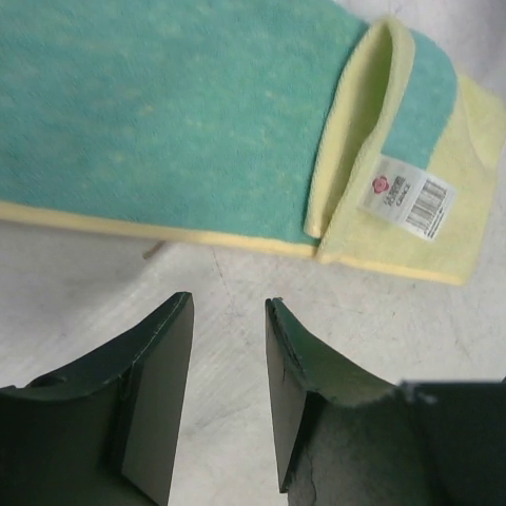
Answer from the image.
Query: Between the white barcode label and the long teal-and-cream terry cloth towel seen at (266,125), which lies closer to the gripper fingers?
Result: the long teal-and-cream terry cloth towel
